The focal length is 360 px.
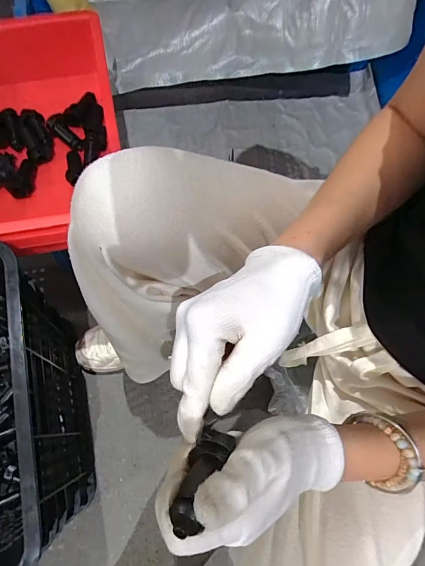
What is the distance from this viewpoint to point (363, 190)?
306mm

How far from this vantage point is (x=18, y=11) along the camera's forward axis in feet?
2.204

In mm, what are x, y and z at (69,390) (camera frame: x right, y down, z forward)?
(-256, 195, 580)

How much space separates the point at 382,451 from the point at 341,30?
0.845 meters

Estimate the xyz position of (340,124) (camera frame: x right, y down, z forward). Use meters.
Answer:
(0.289, -0.358, 0.952)

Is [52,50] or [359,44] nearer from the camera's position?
[52,50]

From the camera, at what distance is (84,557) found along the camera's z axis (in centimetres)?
51.7

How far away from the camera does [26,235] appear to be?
0.411m

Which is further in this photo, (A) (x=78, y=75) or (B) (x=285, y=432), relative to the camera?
(A) (x=78, y=75)

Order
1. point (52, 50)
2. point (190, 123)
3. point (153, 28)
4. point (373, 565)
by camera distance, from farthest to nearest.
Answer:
point (190, 123) → point (153, 28) → point (52, 50) → point (373, 565)

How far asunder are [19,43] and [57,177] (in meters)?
0.202

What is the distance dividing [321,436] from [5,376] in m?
0.597

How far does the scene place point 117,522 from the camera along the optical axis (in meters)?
0.550

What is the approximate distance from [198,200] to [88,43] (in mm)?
452

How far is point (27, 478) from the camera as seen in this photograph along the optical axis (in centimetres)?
29.9

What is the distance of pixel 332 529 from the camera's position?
29.8 cm

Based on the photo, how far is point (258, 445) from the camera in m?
0.199

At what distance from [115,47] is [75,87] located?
190 millimetres

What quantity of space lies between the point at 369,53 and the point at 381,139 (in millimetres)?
608

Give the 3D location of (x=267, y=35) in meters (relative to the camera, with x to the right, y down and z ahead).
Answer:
(0.100, -0.489, 0.822)

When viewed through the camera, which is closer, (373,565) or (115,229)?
(115,229)

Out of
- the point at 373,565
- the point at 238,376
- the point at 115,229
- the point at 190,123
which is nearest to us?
the point at 238,376

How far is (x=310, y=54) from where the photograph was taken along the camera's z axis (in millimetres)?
826
